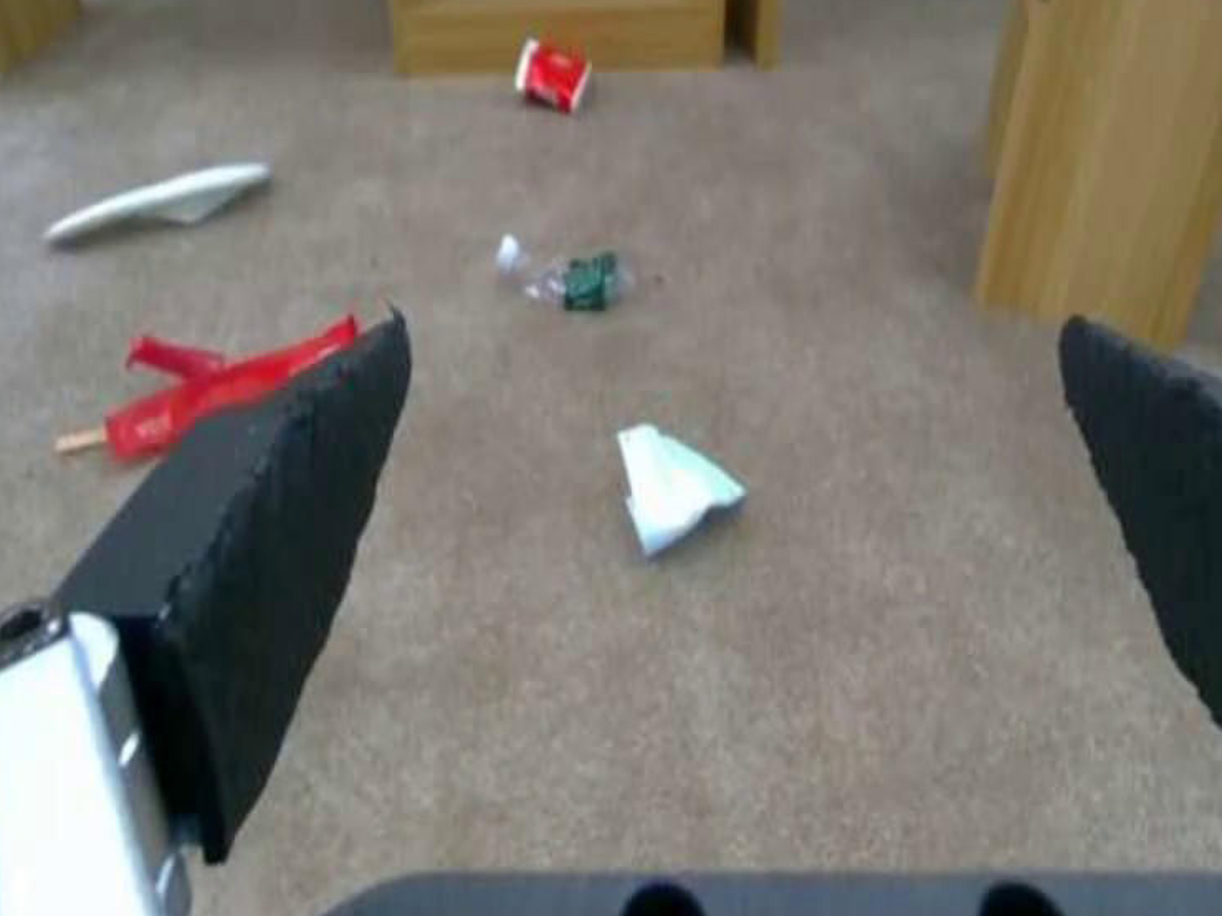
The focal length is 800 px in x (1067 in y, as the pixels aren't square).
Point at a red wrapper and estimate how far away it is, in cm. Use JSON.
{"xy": [553, 80], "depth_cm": 131.1}
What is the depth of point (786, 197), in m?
1.156
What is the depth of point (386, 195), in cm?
111.6
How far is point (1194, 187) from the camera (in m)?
0.852
